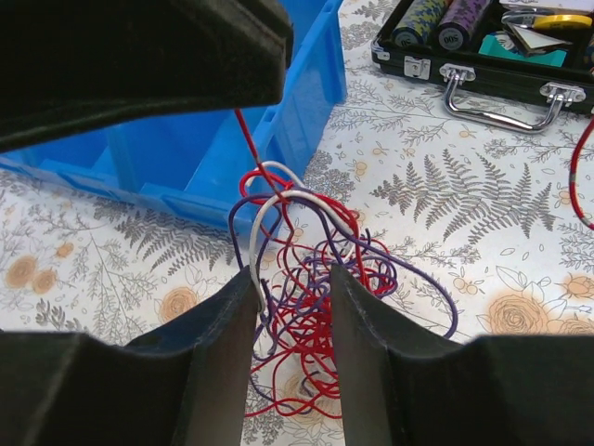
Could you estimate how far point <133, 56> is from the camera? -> 2.5 inches
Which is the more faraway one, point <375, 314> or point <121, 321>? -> point <121, 321>
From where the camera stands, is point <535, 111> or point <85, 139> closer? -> point <535, 111>
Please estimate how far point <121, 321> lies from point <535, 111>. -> 18.1 inches
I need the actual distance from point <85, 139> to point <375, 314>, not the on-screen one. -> 18.7 inches
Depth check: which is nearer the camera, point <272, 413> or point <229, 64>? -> point <229, 64>
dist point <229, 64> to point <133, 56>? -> 0.6 inches
